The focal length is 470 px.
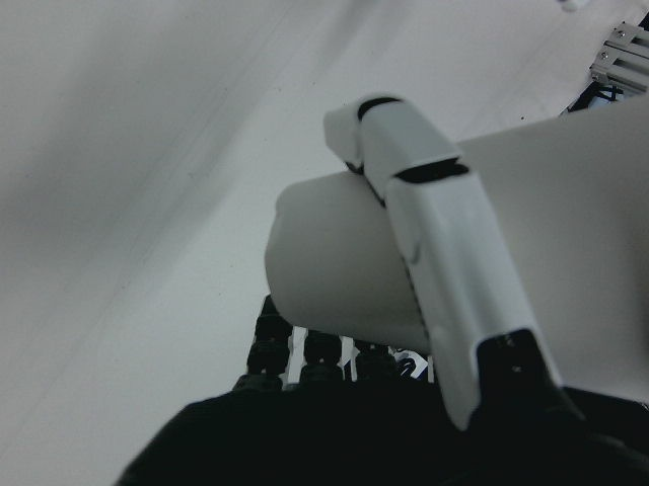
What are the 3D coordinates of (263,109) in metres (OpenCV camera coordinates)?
(-0.049, -0.106, 0.364)

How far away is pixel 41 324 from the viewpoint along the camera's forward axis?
1.198 ft

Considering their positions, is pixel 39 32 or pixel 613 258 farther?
pixel 39 32

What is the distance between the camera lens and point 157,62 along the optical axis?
0.302 metres

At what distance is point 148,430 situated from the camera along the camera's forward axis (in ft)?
1.673

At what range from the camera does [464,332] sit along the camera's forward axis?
0.262ft

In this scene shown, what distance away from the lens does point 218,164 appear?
1.214ft

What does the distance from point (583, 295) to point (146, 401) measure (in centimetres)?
47.7

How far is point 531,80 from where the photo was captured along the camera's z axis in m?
0.527

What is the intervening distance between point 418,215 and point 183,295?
37.4 cm

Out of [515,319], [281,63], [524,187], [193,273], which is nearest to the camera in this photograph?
[515,319]

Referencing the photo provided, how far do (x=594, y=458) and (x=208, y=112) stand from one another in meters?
0.327

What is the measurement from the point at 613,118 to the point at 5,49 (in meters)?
0.295

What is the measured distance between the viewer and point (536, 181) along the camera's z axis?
100 millimetres

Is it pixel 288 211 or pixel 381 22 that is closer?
pixel 288 211

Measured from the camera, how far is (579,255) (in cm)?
9.6

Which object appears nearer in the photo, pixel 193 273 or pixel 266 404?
pixel 266 404

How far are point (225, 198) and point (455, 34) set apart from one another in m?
0.255

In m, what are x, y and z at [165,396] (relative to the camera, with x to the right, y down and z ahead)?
(-0.168, 0.157, 0.493)

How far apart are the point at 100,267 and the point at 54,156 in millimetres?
99

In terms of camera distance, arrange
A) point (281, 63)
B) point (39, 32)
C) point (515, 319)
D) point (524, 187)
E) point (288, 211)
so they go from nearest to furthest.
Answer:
point (515, 319) → point (524, 187) → point (288, 211) → point (39, 32) → point (281, 63)

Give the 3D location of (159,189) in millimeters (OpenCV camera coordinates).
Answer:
(-126, -43, 355)

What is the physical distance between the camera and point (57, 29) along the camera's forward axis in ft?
0.863
